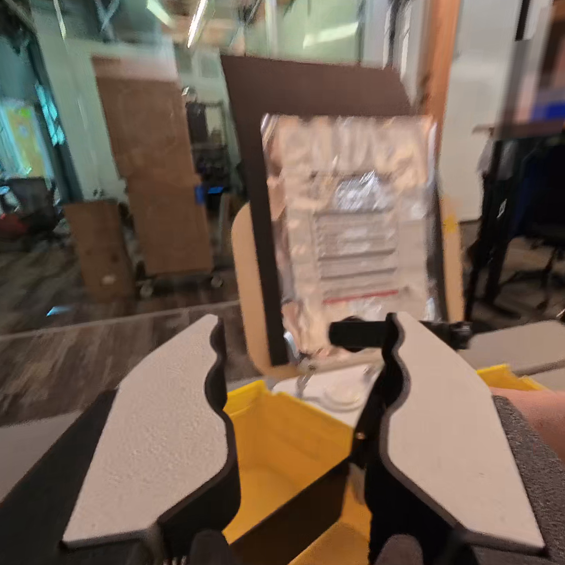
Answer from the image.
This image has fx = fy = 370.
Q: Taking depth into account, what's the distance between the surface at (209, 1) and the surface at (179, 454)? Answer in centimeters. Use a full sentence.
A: The vector from the surface at (209, 1) to the surface at (179, 454) has a length of 510.8 cm.
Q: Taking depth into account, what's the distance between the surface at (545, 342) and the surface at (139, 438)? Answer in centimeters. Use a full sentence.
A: The vector from the surface at (545, 342) to the surface at (139, 438) has a length of 96.5 cm.
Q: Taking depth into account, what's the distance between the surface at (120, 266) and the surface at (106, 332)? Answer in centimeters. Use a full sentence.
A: The vector from the surface at (120, 266) to the surface at (106, 332) has a length of 73.9 cm.
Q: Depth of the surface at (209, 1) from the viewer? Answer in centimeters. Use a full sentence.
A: The estimated depth of the surface at (209, 1) from the camera is 432.1 cm.
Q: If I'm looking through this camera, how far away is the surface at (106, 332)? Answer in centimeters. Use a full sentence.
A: The image puts the surface at (106, 332) at a depth of 266.1 cm.
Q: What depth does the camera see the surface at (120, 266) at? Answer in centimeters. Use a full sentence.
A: The surface at (120, 266) appears at a camera distance of 322.5 cm.
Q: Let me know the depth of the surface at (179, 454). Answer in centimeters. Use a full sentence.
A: The surface at (179, 454) sits 7.1 cm from the camera.
